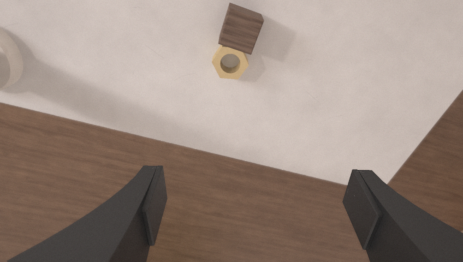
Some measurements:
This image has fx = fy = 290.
the nut distance from fingertips (centimeters) = 26.0
the cube camera depth (centimeters) = 30.1
pixel (x=413, y=0) ahead of fingertips along the gripper's pointing direction (centimeters) = 26.8
the cube lateral position vs fingertips (centimeters) = left 0.2
pixel (x=332, y=136) distance along gripper axis (centimeters) = 27.0
pixel (x=332, y=136) offset left or right of the jaws (centimeters) = right 13.6
jaw tips to pixel (x=243, y=5) forward along the gripper's pointing direction (centimeters) = 26.6
